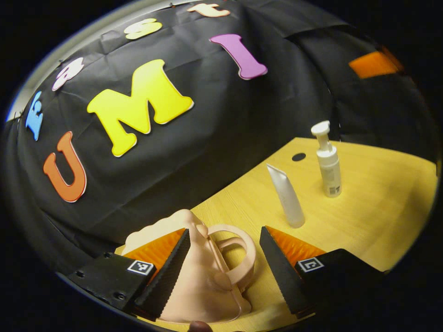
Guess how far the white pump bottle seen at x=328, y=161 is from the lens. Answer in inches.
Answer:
About 8 in
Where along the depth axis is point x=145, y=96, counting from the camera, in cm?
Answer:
About 39 cm
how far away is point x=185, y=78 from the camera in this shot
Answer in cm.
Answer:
About 41 cm
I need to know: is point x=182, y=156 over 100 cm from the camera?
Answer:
No
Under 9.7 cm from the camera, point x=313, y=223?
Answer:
No
